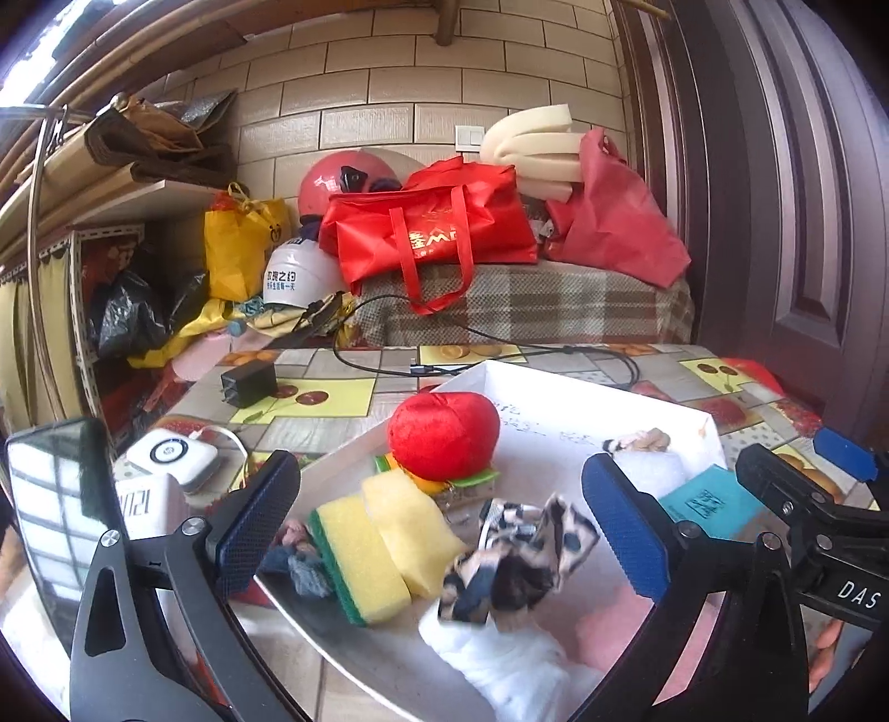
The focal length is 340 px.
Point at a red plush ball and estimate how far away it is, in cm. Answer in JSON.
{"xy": [443, 437], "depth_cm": 18.1}
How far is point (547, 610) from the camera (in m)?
0.137
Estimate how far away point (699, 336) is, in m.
0.631
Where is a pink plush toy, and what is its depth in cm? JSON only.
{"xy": [606, 632], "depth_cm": 11.7}
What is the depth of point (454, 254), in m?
0.565
